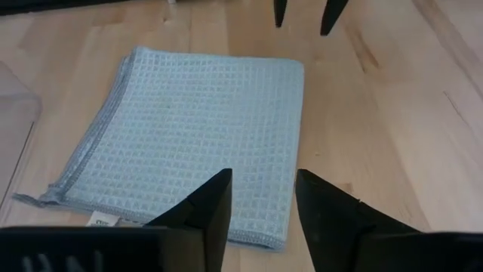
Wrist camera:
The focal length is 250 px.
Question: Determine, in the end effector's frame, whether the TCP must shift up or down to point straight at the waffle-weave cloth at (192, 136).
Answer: Down.

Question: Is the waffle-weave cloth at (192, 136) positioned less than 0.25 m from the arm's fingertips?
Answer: Yep.

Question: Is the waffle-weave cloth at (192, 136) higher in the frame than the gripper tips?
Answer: Yep.

